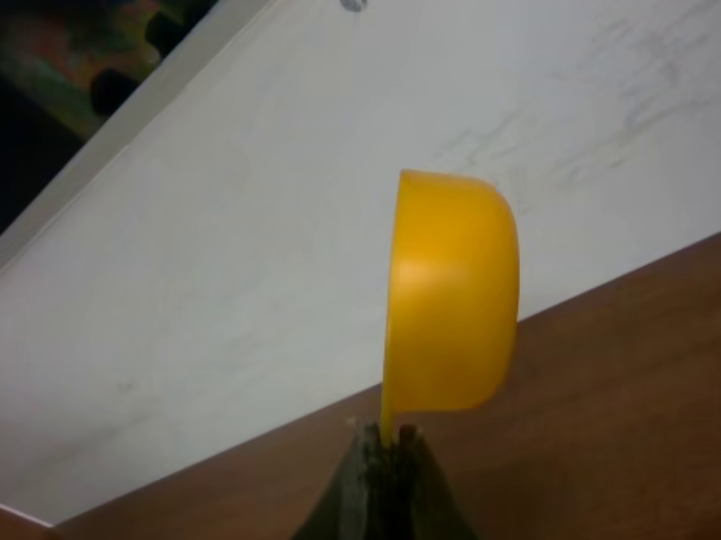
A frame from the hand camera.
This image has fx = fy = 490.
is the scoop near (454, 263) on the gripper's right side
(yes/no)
Yes
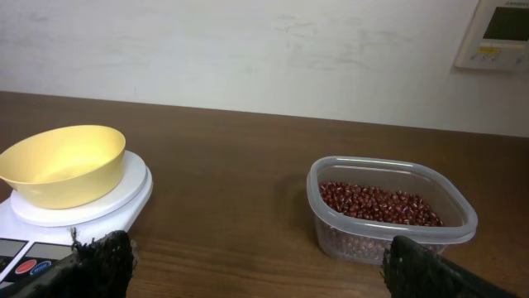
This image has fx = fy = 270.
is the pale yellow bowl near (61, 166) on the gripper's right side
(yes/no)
No
